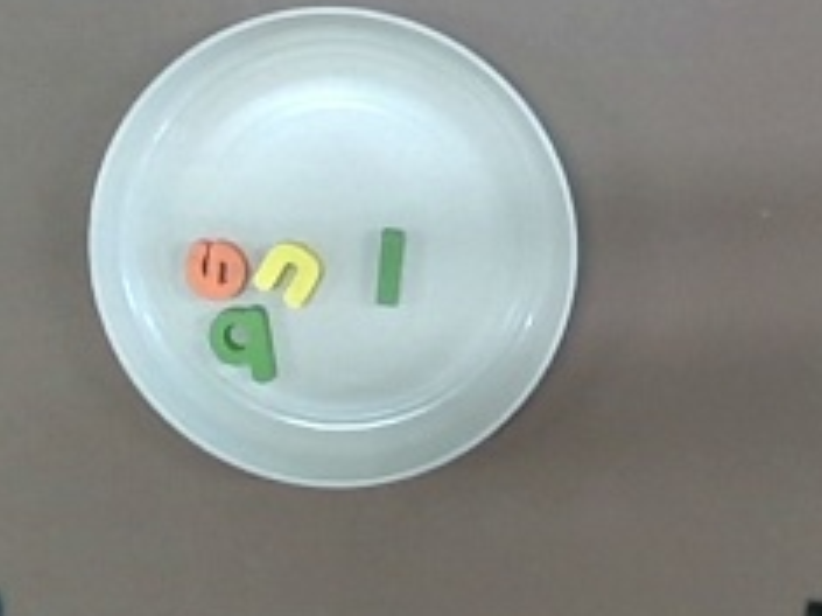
Q: With the gripper opened to 450 mm, will the beige plate fit between the fingers? (Y/N)
A: Y
